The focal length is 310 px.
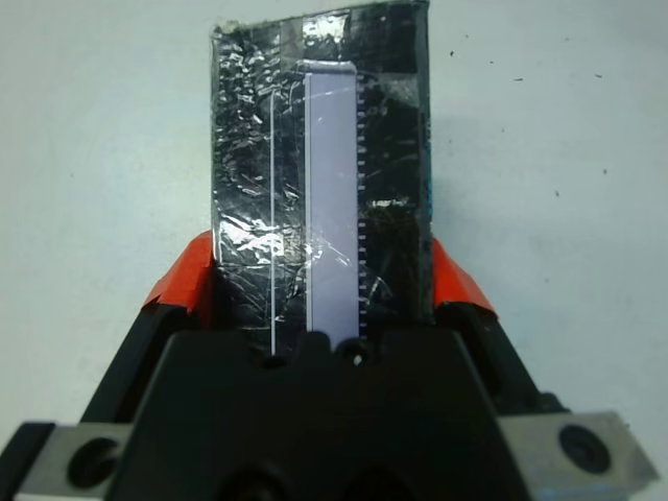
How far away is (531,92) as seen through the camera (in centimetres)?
14.6

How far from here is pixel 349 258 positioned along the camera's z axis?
91 millimetres

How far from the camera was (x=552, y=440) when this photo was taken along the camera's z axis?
47mm

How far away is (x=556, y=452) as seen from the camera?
0.046 metres

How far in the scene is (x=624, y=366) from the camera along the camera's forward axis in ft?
0.411

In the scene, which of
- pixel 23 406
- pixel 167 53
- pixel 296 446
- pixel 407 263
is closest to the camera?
pixel 296 446

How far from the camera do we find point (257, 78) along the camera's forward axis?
0.098 m

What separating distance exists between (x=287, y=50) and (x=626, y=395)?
0.596 feet

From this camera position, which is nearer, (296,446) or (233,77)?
(296,446)

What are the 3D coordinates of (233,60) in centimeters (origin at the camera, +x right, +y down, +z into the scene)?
(-2.6, -6.4, 9.9)

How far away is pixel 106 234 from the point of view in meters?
0.141

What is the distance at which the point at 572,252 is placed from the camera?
0.135m

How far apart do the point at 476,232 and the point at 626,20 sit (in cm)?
13.8

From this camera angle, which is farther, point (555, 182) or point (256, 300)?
point (555, 182)

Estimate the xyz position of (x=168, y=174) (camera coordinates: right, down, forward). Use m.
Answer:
(-0.067, -0.040, 0.145)

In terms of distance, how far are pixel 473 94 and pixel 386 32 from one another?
0.079m

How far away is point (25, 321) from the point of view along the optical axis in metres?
0.135

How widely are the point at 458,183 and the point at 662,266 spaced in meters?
0.092

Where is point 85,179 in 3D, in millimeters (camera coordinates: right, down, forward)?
(-109, -40, 149)

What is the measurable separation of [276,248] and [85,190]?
11.4 cm

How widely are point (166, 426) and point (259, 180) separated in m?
0.071

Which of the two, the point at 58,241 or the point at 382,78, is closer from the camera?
the point at 382,78

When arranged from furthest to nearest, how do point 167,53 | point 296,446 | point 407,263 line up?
1. point 167,53
2. point 407,263
3. point 296,446
